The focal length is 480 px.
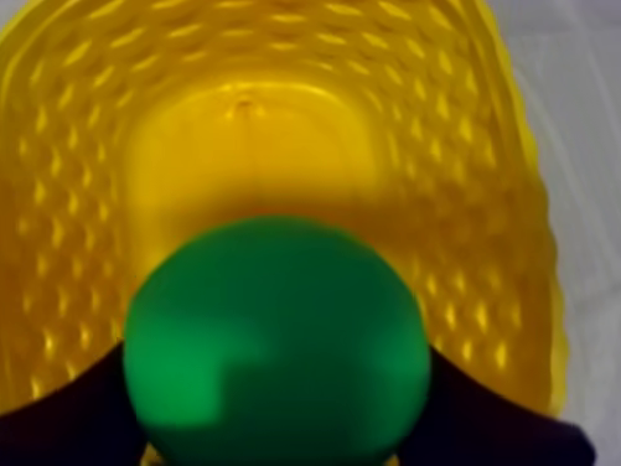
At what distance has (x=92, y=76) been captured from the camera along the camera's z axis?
0.565 ft

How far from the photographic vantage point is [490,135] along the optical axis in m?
0.164

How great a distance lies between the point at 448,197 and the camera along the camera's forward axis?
192 mm

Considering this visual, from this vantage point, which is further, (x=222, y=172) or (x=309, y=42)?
(x=222, y=172)

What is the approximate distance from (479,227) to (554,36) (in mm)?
192

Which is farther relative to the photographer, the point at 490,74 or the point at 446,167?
the point at 446,167

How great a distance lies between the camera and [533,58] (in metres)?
0.269

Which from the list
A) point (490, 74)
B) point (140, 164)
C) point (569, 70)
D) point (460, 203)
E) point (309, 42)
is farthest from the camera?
point (569, 70)

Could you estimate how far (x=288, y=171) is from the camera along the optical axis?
0.237 metres

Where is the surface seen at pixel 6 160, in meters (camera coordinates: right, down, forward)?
(-0.104, -0.025, 0.140)

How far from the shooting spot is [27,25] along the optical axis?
0.453 feet

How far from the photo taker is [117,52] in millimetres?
174

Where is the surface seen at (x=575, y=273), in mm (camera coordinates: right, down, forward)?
(152, 23, 246)

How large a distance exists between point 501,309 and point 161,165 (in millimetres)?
170

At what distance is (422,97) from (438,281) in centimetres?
7.8

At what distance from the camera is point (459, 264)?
0.185 m

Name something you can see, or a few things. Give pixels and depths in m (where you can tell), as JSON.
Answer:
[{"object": "yellow basket", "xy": [57, 186], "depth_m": 0.168}, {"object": "green pear", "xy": [278, 340]}]

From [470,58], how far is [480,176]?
0.044 meters
